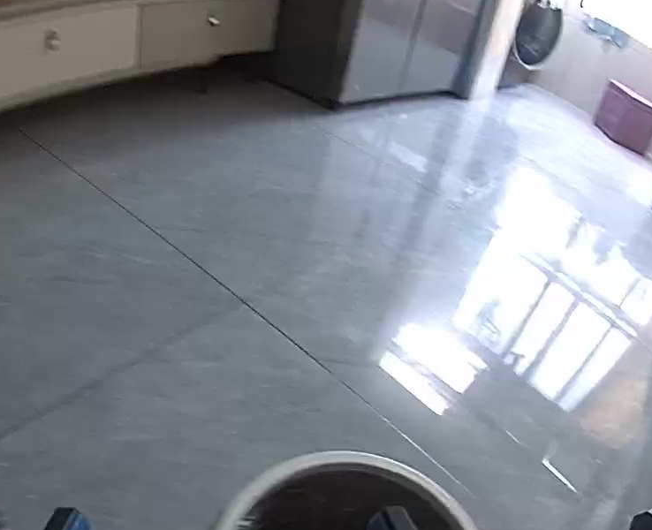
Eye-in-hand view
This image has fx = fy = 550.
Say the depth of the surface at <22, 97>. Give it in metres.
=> 1.254 metres, roughly.
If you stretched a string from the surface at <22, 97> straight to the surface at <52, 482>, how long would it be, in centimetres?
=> approx 109.3 centimetres
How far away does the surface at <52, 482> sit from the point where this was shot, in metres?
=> Approximately 0.604 metres.
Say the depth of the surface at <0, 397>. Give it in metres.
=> It's 0.684 metres away.
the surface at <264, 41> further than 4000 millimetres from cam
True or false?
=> false
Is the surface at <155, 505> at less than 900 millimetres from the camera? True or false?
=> true
